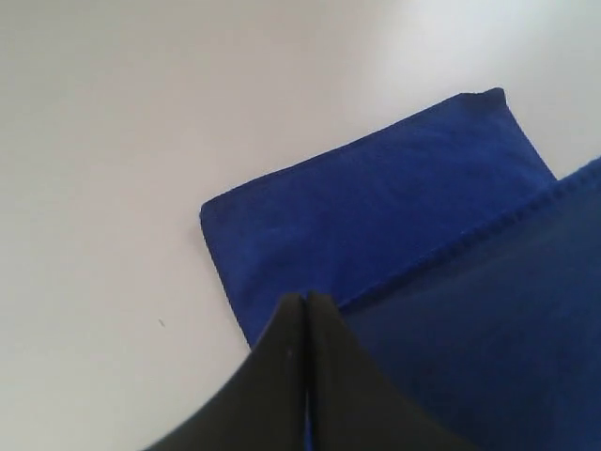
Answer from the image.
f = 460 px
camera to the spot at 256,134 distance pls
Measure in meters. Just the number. 0.393
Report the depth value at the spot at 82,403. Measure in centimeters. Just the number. 30.2
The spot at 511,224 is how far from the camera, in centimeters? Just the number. 37.2
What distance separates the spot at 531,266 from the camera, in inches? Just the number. 14.0
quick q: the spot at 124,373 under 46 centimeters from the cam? yes
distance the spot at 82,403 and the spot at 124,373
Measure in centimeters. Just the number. 3.0
